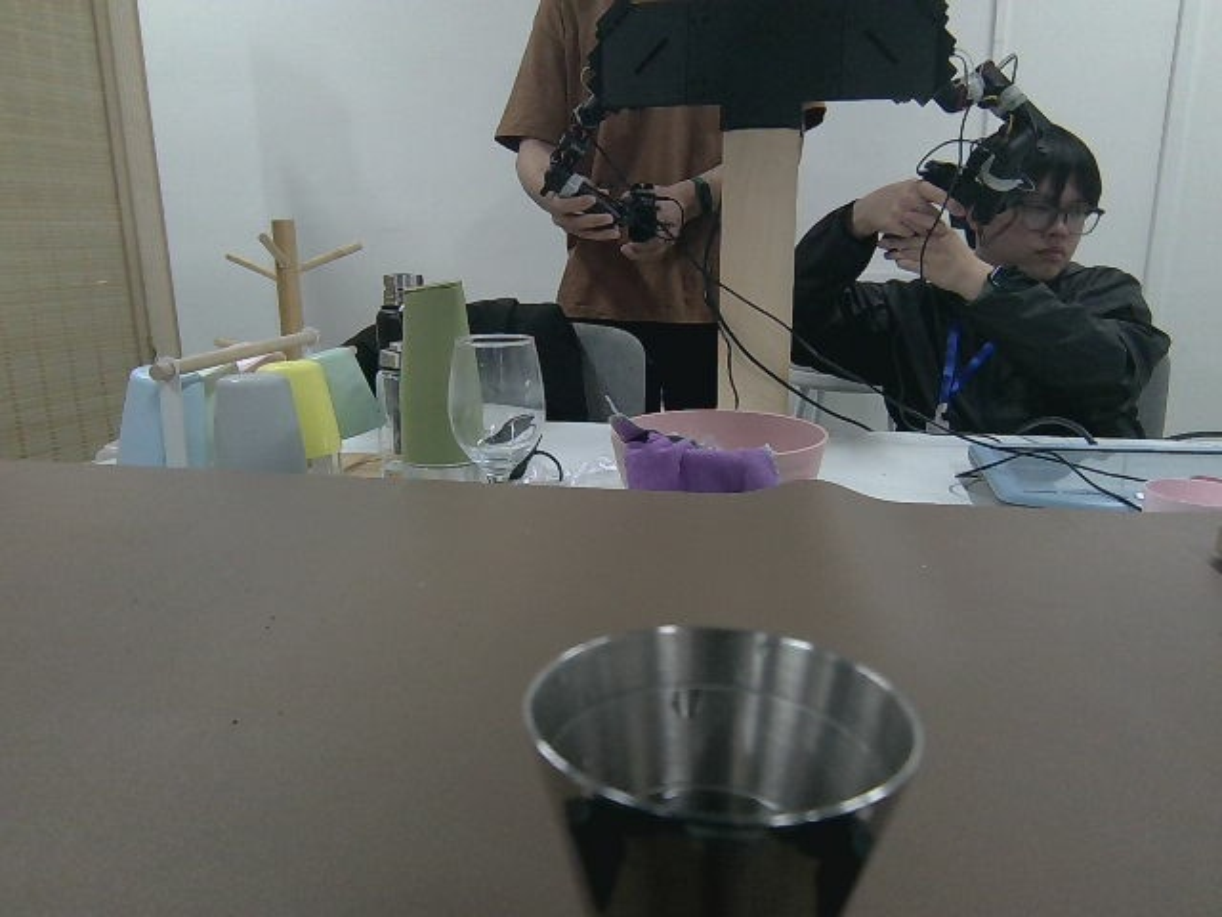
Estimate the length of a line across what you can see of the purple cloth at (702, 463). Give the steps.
True size ≈ 12.3 cm
Opposite edges: (624, 460), (775, 466)
Apparent size = √((775 - 624)² + (466 - 460)²) = 151 px
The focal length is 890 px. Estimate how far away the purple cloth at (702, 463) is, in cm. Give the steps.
Distance = focal length · true size / apparent size = 890 · 12.3 / 151 = 72.5 cm
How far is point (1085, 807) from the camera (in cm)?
27.2
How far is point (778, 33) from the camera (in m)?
1.063
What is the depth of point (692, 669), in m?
0.130
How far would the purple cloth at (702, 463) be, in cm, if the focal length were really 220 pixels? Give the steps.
Distance = focal length · true size / apparent size = 220 · 12.3 / 151 = 17.9 cm
